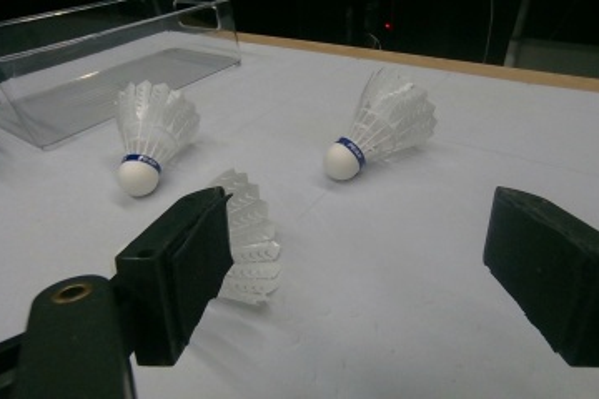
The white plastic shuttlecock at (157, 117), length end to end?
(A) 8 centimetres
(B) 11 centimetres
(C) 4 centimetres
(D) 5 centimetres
(A)
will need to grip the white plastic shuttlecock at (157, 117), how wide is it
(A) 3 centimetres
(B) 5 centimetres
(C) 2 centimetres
(B)
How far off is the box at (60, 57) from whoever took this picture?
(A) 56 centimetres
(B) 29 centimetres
(B)
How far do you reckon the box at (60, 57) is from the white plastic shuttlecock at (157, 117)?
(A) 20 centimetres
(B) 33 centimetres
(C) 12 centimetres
(C)
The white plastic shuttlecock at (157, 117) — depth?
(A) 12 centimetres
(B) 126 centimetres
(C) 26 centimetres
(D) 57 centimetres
(C)
